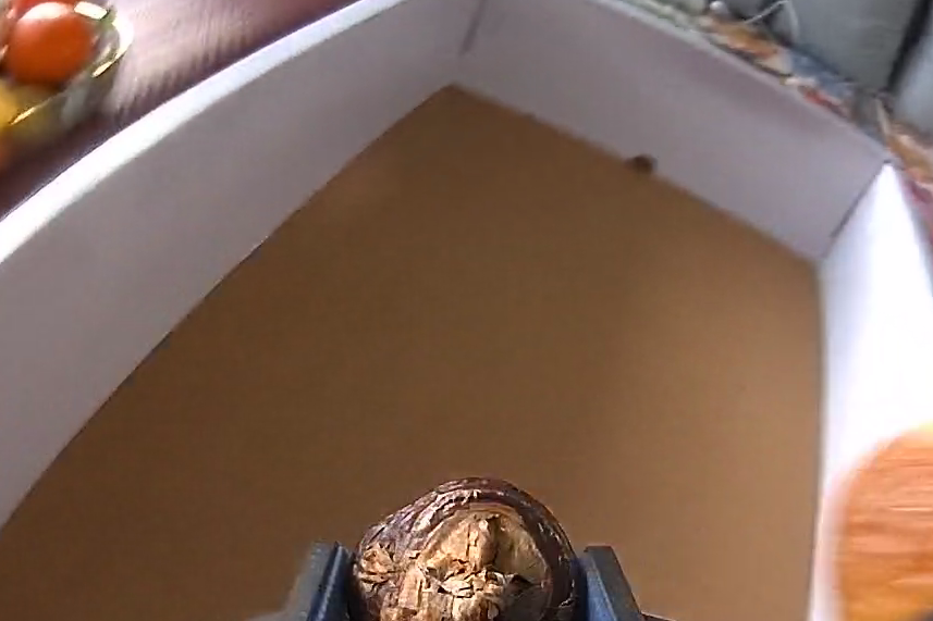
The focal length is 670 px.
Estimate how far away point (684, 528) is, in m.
0.258
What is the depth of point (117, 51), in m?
0.411
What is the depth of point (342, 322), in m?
0.277
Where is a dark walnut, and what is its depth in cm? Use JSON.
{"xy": [463, 585], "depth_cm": 9.6}
